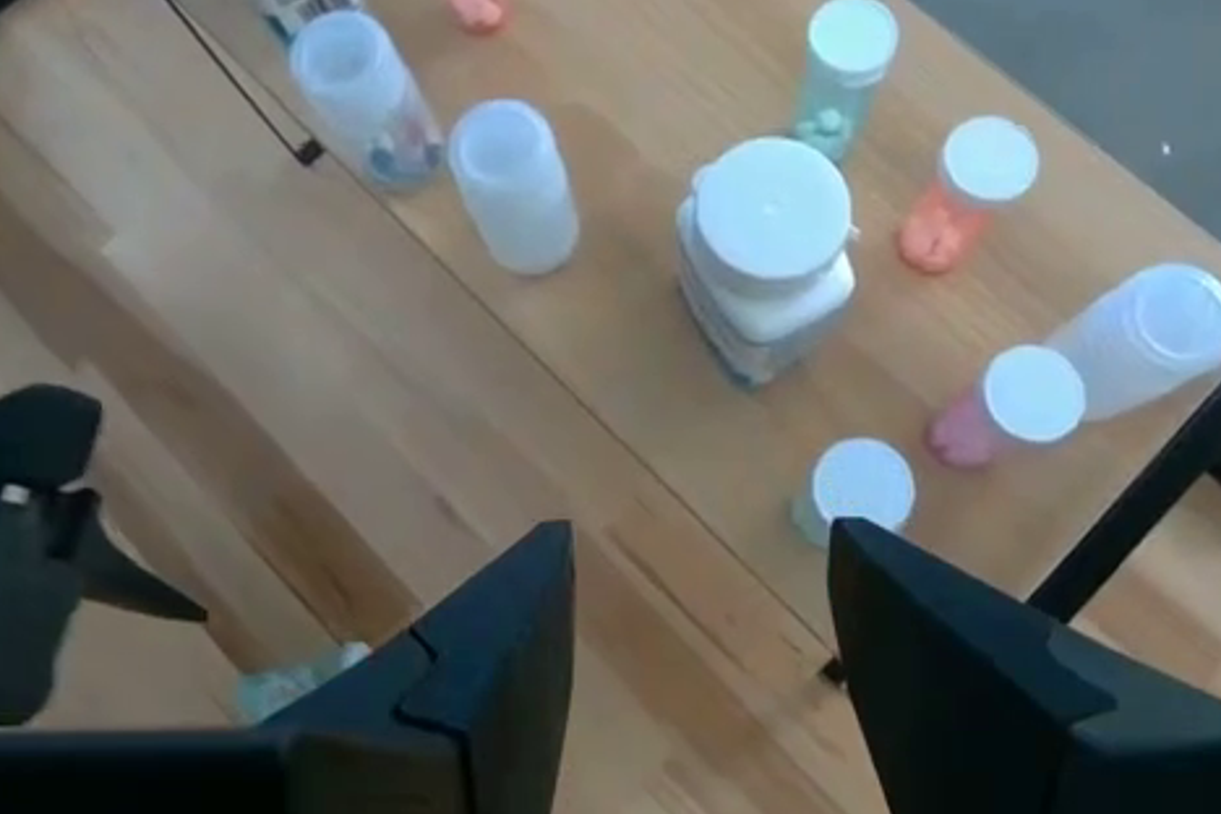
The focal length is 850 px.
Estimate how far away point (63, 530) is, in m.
0.25
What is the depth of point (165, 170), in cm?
47.7
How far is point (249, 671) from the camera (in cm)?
41.4
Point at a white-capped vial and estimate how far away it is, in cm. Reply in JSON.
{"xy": [854, 24], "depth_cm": 24.6}
